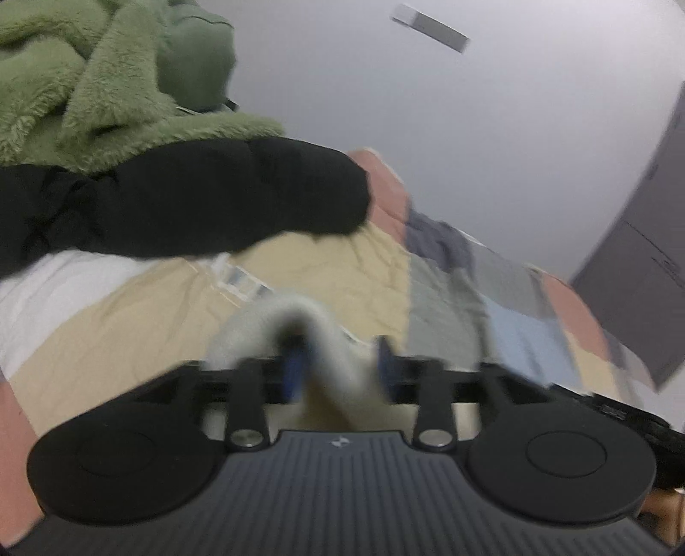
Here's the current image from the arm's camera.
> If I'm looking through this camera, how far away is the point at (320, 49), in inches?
50.7 in
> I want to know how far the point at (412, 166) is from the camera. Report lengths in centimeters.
155.9 cm
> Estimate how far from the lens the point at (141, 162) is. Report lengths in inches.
8.8 in
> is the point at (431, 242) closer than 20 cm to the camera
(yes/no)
No
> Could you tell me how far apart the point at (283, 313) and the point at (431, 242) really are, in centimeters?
41.8 cm
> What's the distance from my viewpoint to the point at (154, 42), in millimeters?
240 mm
